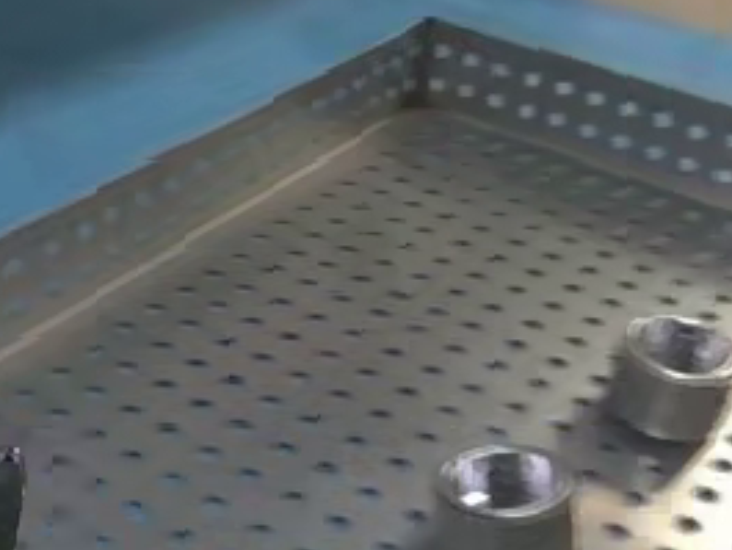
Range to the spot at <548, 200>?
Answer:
Somewhere near 17.2 inches.
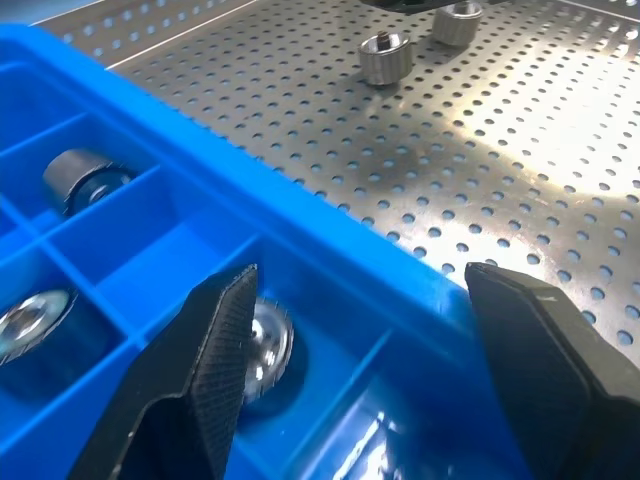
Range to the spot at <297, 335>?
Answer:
Somewhere near 5.2 inches.
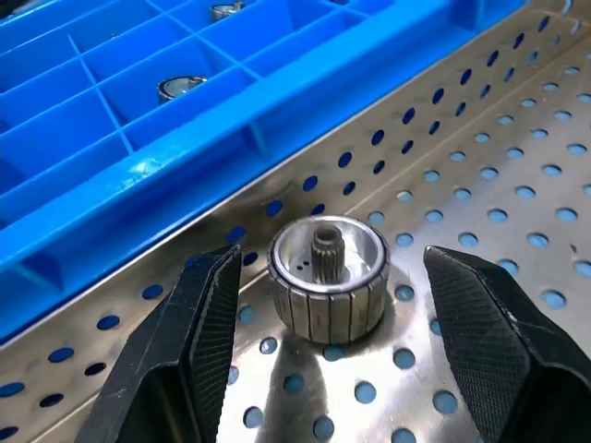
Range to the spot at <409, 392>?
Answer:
Somewhere near 3.9 inches.
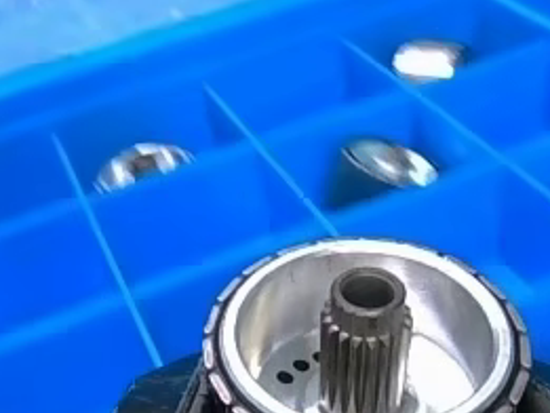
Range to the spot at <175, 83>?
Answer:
Somewhere near 11.3 inches.
